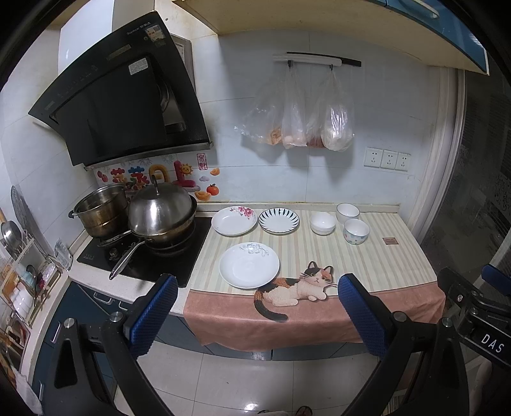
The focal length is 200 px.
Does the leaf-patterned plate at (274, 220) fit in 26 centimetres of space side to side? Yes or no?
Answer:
yes
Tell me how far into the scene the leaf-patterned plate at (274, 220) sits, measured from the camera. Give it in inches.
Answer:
I'd estimate 34.4 inches.
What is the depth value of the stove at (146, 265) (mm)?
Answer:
It's 669 millimetres away.
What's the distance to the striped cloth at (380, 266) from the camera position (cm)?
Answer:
Close to 61.1 centimetres.
